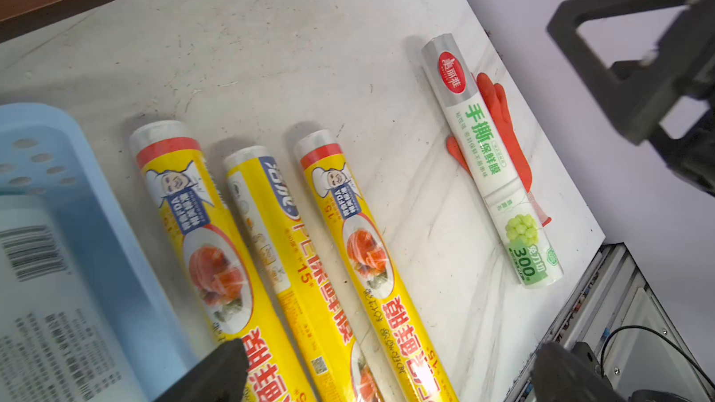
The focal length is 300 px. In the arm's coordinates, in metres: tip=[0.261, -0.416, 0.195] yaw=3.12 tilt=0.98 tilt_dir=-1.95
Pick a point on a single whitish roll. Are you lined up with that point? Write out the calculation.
Single whitish roll: at (491, 158)
Spot straight below the gripper: (300, 345)
Error right in the picture ≈ 0.191 m
Error up in the picture ≈ 0.181 m
Picture right, in the arm's axes = (cos(yaw), sin(yaw)) = (cos(3.12), sin(3.12)) = (-1.000, 0.022)
Picture up, in the arm's axes = (-sin(yaw), cos(yaw)) = (-0.022, -1.000)
Move = error right × picture right + error up × picture up = 0.191 × (-1.000, 0.022) + 0.181 × (-0.022, -1.000) = (-0.195, -0.177) m
New position = tip + move = (0.261, -0.416) + (-0.195, -0.177) = (0.066, -0.593) m
Distance to move = √((-0.195)² + (-0.177)²) = 0.263 m
Lined up (within 0.02 m)? 0.263 ≥ 0.02, so no
